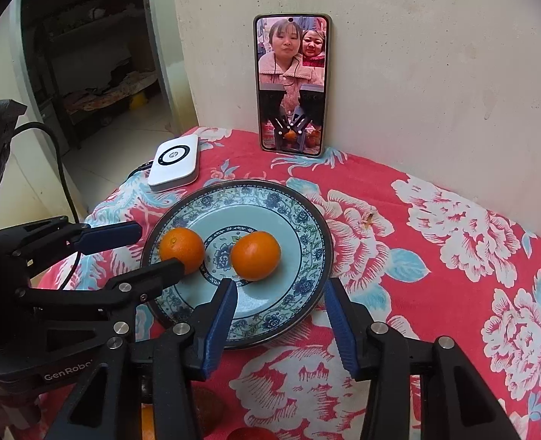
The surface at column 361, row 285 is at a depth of 15 cm.
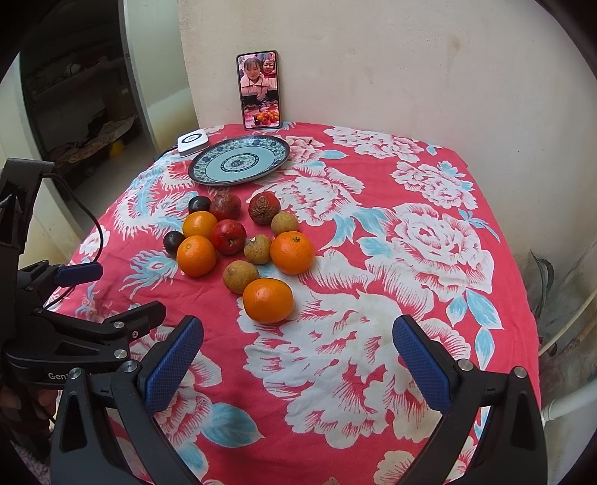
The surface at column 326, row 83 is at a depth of 33 cm.
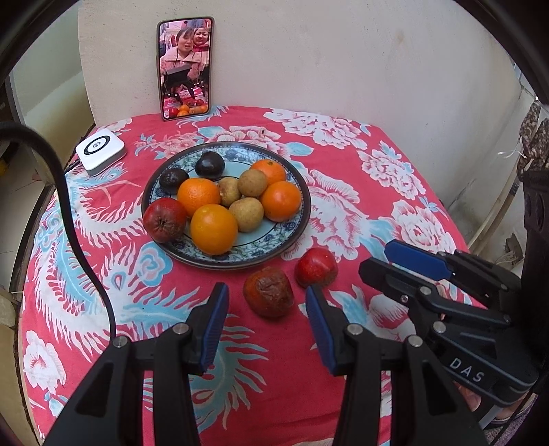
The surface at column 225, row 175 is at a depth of 20 cm.
